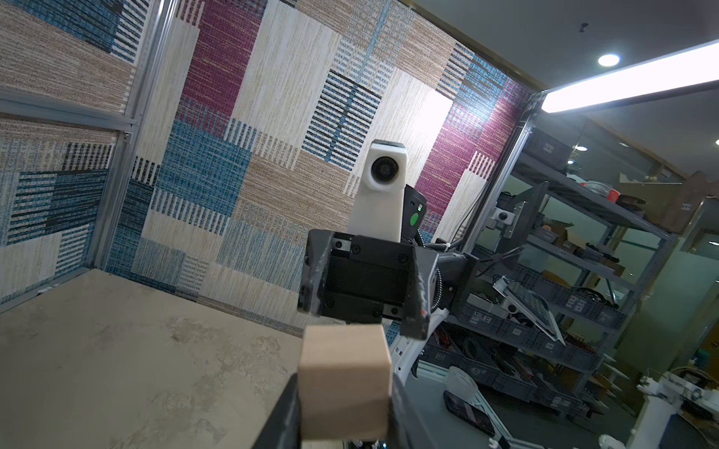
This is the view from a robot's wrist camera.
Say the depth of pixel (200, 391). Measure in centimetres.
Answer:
Estimated at 50.4 centimetres.
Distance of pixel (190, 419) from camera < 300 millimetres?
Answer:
No.
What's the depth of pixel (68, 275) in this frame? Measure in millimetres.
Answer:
Estimated at 626 millimetres.
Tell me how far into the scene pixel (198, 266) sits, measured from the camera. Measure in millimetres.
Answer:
The depth is 761 millimetres.
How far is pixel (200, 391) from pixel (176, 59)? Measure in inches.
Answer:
Somewhere around 28.7 inches.
